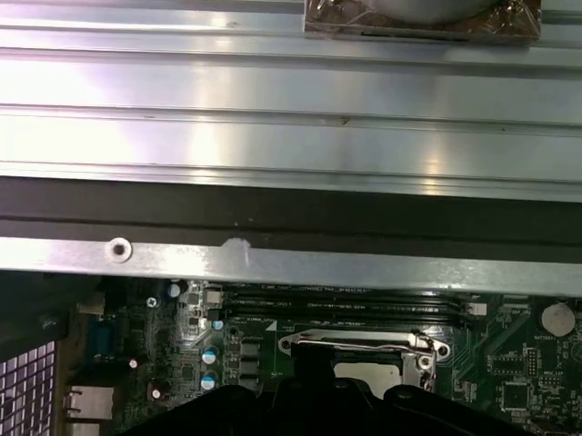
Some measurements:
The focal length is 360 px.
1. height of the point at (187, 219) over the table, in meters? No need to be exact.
about 0.19 m
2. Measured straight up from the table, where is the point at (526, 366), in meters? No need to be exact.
about 0.05 m
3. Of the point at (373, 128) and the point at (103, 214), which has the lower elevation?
the point at (373, 128)
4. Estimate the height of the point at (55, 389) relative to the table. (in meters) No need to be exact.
about 0.08 m
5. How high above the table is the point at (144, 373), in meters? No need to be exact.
about 0.05 m
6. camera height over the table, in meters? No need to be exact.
about 0.26 m
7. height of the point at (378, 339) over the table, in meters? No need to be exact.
about 0.05 m
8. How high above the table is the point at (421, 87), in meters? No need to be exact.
about 0.00 m
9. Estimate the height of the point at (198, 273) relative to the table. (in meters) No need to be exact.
about 0.19 m
